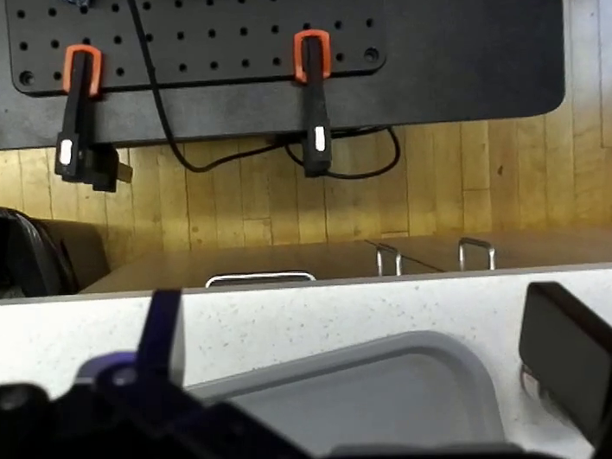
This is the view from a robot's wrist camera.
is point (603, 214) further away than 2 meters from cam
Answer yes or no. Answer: no
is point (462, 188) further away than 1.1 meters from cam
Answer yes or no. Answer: yes
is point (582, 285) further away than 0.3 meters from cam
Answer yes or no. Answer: yes
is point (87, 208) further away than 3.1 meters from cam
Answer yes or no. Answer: no
